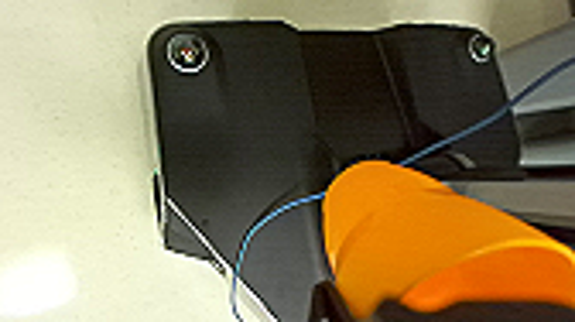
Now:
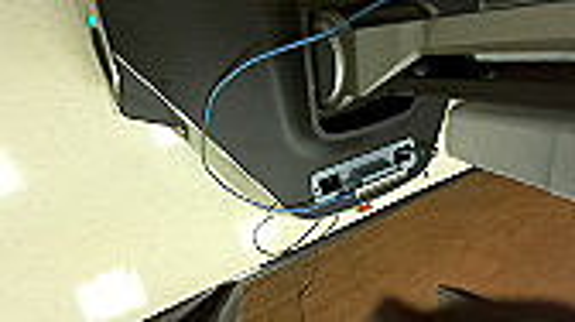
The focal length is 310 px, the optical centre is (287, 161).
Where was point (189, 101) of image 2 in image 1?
[226, 241]
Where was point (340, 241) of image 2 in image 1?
out of view
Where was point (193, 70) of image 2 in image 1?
[232, 212]
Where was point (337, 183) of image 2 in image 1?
out of view
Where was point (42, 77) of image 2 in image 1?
[110, 206]
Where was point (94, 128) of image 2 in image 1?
[141, 254]
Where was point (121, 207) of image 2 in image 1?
out of view
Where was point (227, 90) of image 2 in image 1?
[261, 233]
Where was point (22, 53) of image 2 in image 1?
[100, 186]
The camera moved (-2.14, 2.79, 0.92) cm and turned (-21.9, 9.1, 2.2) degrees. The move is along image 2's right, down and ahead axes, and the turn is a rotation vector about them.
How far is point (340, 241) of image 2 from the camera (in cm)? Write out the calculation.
Match in image 1: out of view, so can't triangulate
Estimated depth ≈ 104.0 cm
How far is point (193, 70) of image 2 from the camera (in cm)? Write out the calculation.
Match in image 1: (232, 212)
Lens distortion: small
Without the rotation = (232, 212) rotated by (21.9, -9.1, -2.2) degrees = (178, 95)
Disparity in y = 95 − 70 = 25 px
Pixels from centre = 95 − 161 = -66 px
Depth = (focal length × move down − pixels from centre × move ahead) / disparity = (310 × 2.79 − (-66) × 0.92) / 25 = (864.9 − (-60.72)) / 25 = 925.62 / 25 = 37.0 cm
